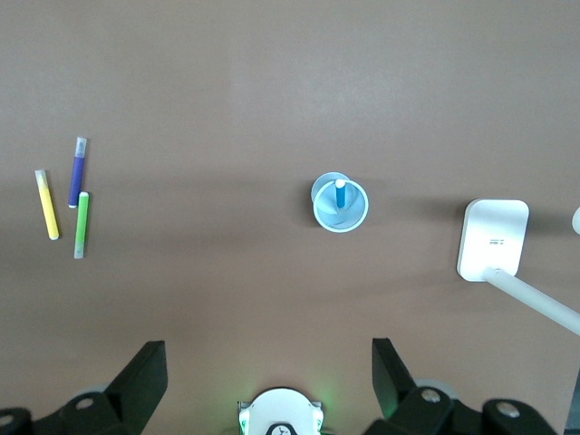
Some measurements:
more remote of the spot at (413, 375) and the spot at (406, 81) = The spot at (413, 375).
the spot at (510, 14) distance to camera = 59.6 centimeters.
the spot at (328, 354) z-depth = 75.6 centimeters.
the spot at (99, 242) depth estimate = 68.0 centimeters.
